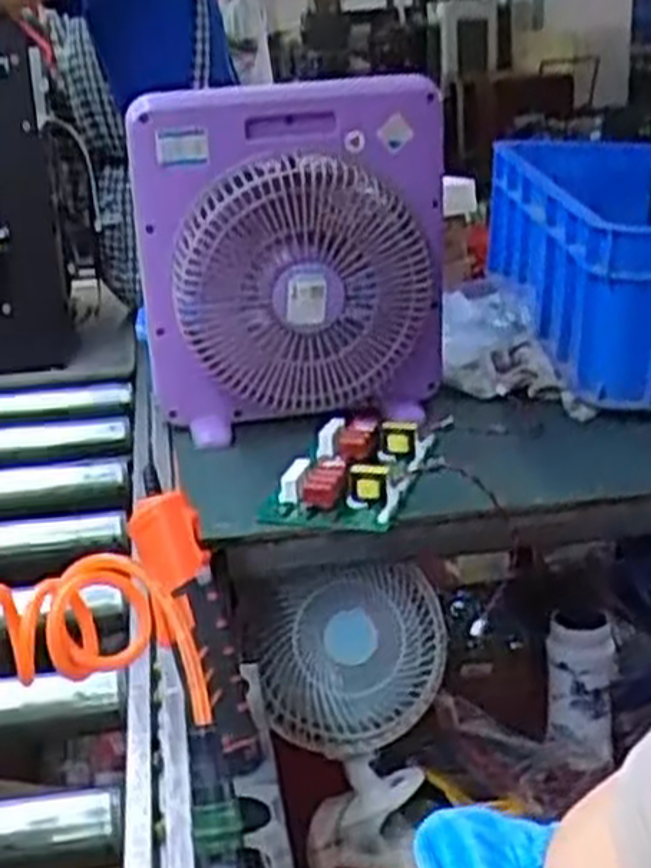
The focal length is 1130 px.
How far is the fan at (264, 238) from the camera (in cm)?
114.0
